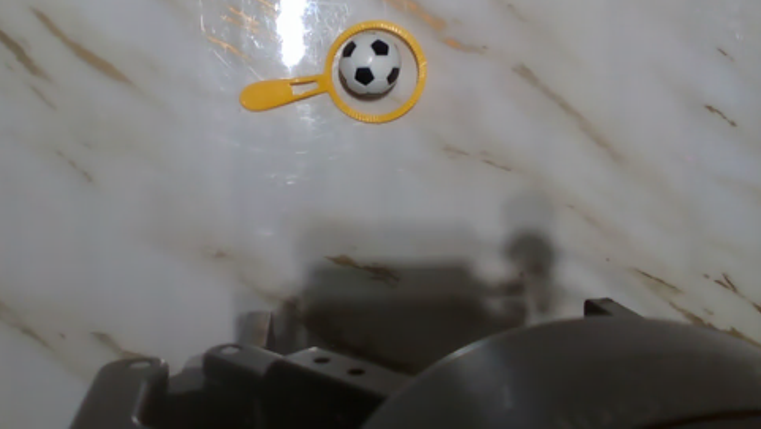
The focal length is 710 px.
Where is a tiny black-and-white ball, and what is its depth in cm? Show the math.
Location: (369, 62)
Endpoints: (369, 32), (369, 95)
Size in the image = 95 - 32 = 63 px
Actual size: about 3.5 cm
Distance from the camera = focal length * actual size / size in the image = 710 * 3.5 / 63 = 39.4 cm
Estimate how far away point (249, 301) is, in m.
0.431
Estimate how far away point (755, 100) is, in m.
0.426
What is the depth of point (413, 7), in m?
0.424
